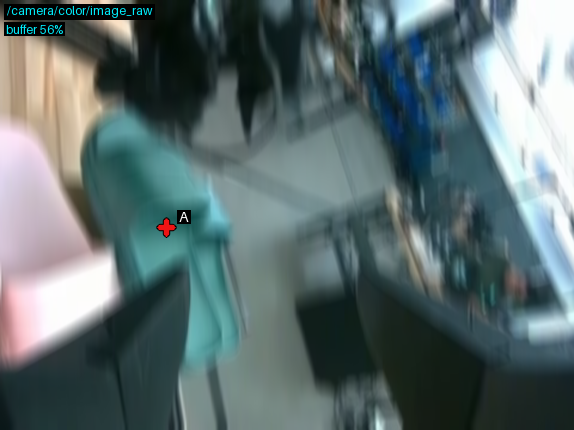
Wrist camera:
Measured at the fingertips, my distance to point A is 13.1 in.
